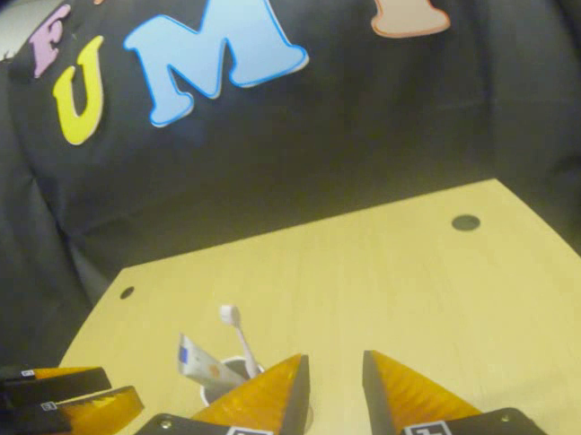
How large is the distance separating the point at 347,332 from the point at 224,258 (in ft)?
1.233

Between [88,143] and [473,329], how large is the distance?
862 mm

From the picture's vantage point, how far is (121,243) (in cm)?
76.8

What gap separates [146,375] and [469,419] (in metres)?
0.481

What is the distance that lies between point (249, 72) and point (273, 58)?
0.167 ft

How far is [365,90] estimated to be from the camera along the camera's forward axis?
484 mm

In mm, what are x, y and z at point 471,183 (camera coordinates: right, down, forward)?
(392, -99, 560)

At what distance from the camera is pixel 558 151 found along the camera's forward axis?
415 millimetres

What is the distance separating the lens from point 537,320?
22.9 cm

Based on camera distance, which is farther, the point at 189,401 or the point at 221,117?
the point at 221,117

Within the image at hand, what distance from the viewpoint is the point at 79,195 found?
0.681 meters

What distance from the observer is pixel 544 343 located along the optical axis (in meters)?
0.198

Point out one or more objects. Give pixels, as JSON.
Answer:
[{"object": "cup", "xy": [222, 385]}]

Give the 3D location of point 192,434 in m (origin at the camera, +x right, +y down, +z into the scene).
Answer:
(-0.033, 0.071, 0.062)

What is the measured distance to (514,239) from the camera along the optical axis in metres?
0.365

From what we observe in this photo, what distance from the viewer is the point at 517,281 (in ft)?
0.963

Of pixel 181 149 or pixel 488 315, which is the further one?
pixel 181 149

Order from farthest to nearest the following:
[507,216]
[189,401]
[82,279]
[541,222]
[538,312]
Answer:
[82,279] > [507,216] > [541,222] > [189,401] > [538,312]
